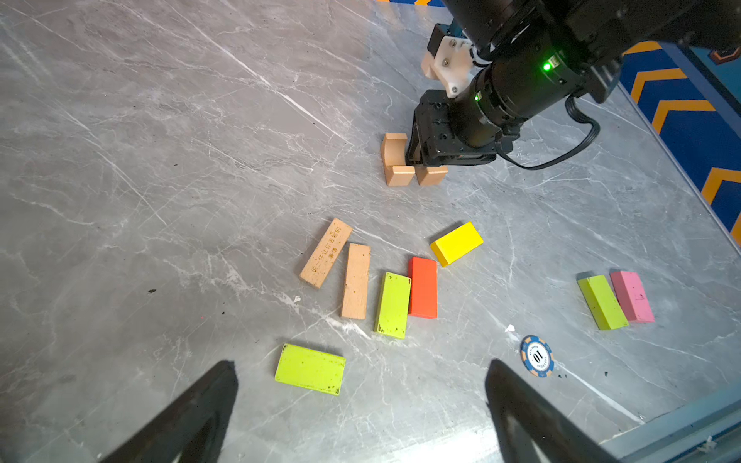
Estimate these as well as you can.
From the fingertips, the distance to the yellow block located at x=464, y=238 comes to 264 mm.
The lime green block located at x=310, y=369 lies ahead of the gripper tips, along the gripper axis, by 98 mm.
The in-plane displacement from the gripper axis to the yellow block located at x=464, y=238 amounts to 131 mm right and 69 mm down.
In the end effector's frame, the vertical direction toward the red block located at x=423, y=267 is down.
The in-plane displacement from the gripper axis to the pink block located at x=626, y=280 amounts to 356 mm right and 127 mm down.
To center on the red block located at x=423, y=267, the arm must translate right.
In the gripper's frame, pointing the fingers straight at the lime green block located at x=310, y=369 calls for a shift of 45 mm left and 129 mm down.
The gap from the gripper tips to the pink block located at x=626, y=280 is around 434 mm.
